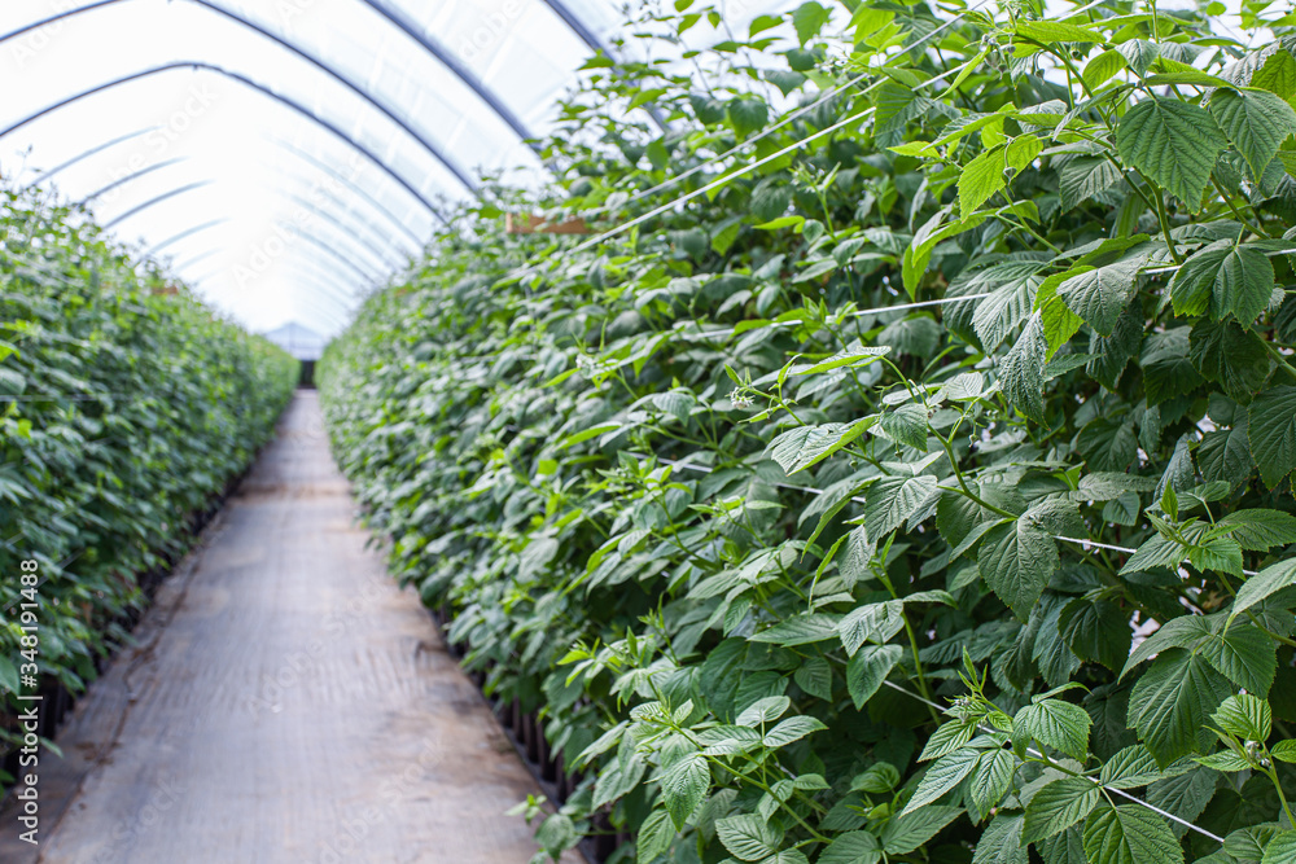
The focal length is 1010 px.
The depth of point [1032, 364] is 1030 millimeters.
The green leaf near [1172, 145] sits 934 millimeters from the camera.
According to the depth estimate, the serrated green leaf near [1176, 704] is 911 millimeters from the camera.
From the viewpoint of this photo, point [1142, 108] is 947 millimeters away.
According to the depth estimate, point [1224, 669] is 890 millimeters from the camera.
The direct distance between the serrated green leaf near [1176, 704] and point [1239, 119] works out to 530 millimeters.
